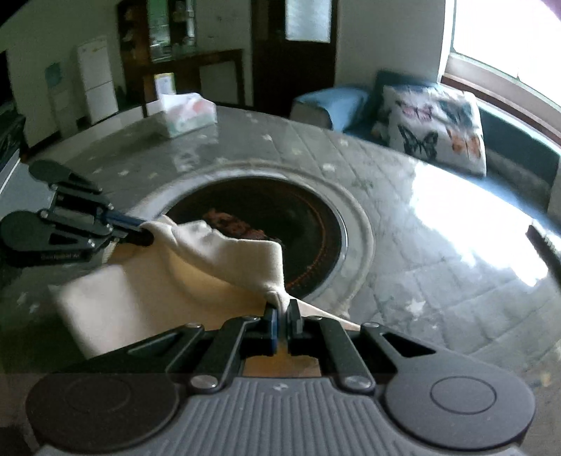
> Which is the more distant of the surface at x=434, y=255 and the surface at x=369, y=167?
the surface at x=369, y=167
> Quick one: depth of the surface at x=388, y=300? Round it. Say it as you would aloud.
twenty-three centimetres
> Compare the depth of the surface at x=455, y=157 and the surface at x=165, y=84; which is closer to the camera?
the surface at x=455, y=157
